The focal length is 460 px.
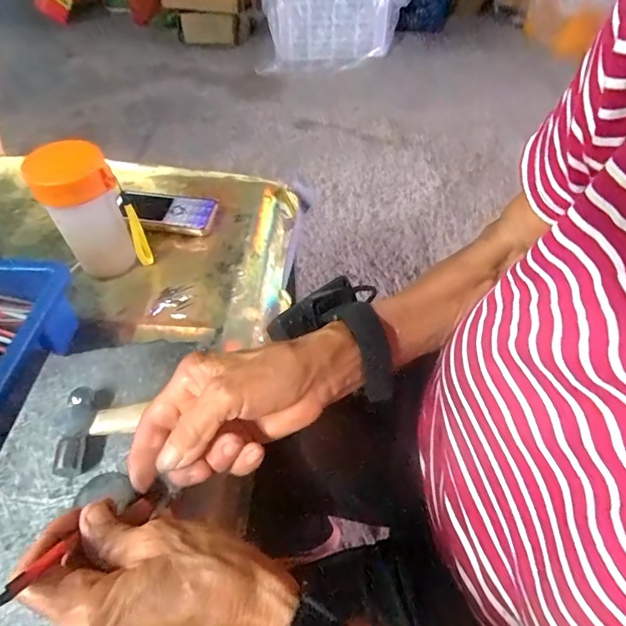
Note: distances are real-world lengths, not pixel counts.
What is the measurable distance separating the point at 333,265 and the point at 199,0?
1617 mm

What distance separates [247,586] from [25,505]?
0.188m

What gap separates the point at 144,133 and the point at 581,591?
66.48 inches

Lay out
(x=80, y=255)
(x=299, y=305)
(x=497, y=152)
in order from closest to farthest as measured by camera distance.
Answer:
(x=299, y=305) < (x=80, y=255) < (x=497, y=152)

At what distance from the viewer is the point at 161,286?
19.66 inches

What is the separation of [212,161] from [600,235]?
152.9 centimetres

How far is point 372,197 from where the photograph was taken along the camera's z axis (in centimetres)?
145.6

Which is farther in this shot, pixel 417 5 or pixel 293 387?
pixel 417 5

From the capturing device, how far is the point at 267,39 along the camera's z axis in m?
2.087

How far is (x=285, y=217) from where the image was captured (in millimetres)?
597

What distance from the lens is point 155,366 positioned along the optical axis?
1.199 feet

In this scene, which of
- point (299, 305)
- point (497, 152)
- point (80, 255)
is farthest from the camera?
point (497, 152)

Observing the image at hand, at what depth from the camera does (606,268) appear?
203mm

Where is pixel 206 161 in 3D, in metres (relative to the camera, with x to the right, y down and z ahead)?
(-0.370, -0.525, 1.568)

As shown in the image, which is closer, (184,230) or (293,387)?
(293,387)

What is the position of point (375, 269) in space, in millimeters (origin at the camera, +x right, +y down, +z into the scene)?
(170, -117, 1232)

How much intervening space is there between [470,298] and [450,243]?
104.8 cm

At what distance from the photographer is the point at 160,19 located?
209.1 centimetres

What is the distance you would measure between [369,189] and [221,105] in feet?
2.207

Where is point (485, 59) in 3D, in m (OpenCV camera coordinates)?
(0.775, -1.142, 2.031)

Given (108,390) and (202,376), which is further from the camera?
(108,390)

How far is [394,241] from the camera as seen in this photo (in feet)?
4.318

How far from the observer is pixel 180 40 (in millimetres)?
2102
